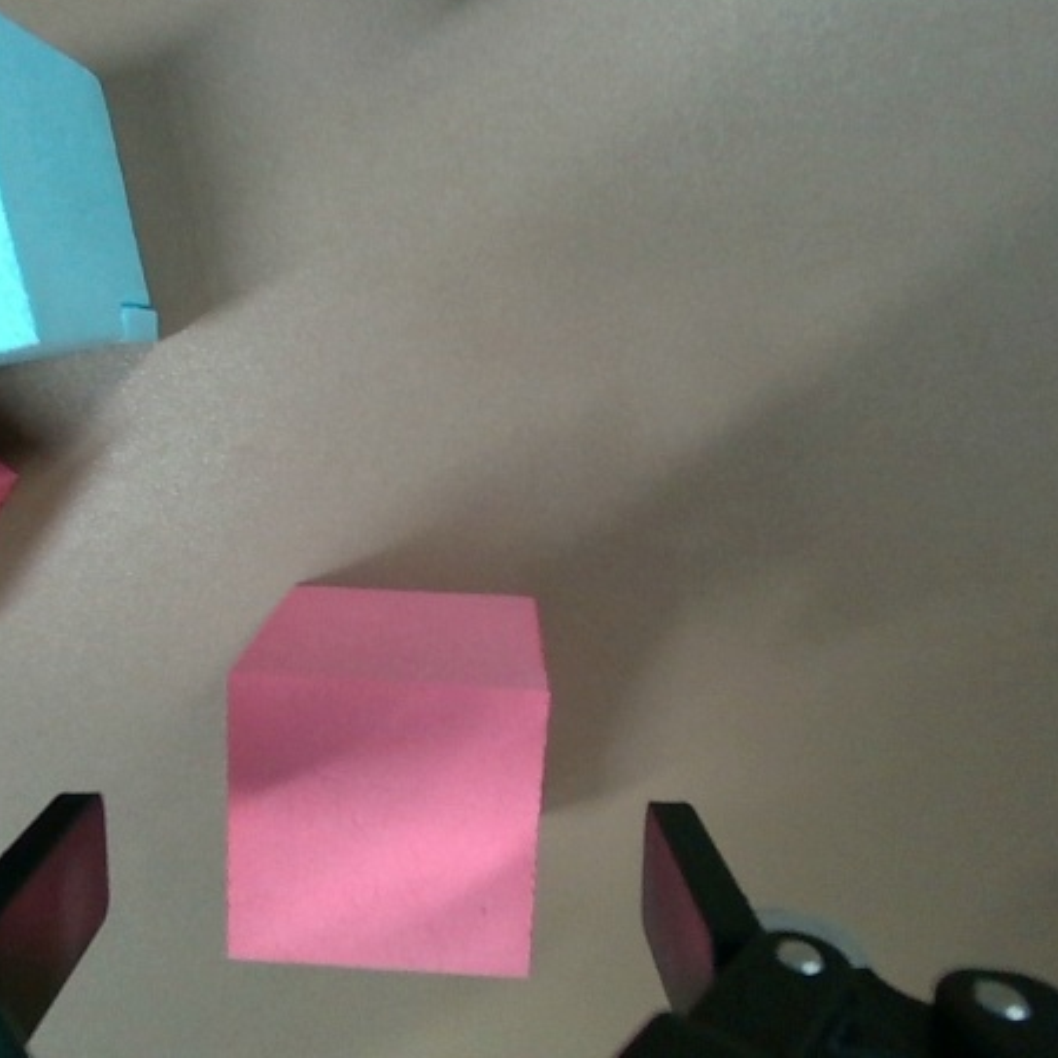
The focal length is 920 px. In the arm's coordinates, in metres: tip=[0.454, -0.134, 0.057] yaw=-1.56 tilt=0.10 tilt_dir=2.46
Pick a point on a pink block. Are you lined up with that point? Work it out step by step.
Pink block: pixel (387, 710)
Where the gripper would land: (381, 826)
Offset right in the image ~ 0.002 m
Offset up in the image ~ 0.024 m
Image right, in the arm's axes = (cos(yaw), sin(yaw)) = (cos(-1.56), sin(-1.56)) = (0.011, -1.000)
Image up, in the arm's axes = (-sin(yaw), cos(yaw)) = (1.000, 0.011)
Move = offset right * image right + offset up * image up = 0.002 * (0.011, -1.000) + 0.024 * (1.000, 0.011) = (0.024, -0.002) m
Target = tip + move = (0.454, -0.134) + (0.024, -0.002) = (0.478, -0.136) m
Length of the move = sqrt(0.024**2 + (-0.002)**2) = 0.024 m
Lined up (within 0.02 m)? 0.024 >= 0.02, so no
